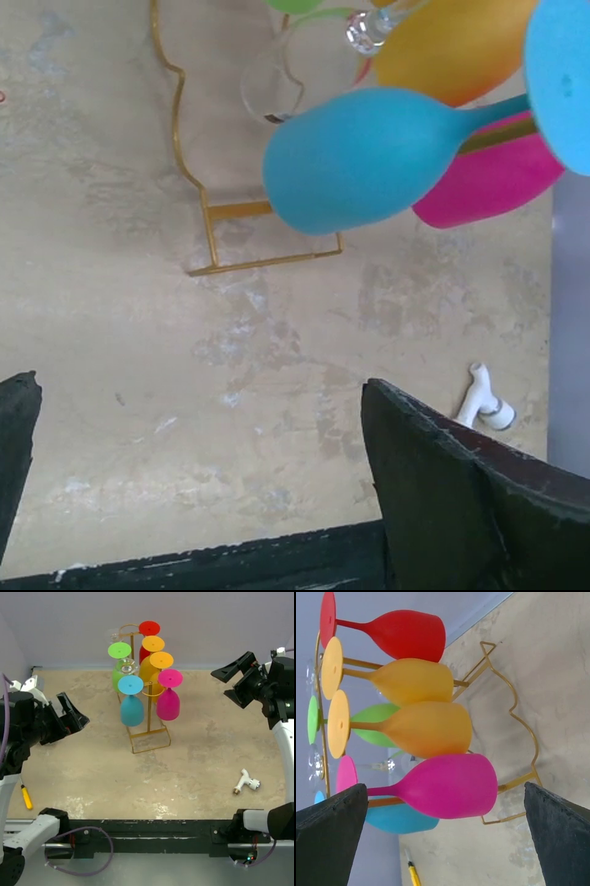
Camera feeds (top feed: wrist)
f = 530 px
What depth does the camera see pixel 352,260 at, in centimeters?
61.5 centimeters.
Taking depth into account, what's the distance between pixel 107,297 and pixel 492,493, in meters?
0.410 meters.
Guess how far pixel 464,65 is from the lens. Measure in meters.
0.361 meters.
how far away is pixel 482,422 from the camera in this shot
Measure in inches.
28.9 inches.
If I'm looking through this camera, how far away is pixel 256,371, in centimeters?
53.1 centimeters.
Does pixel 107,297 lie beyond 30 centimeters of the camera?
Yes.
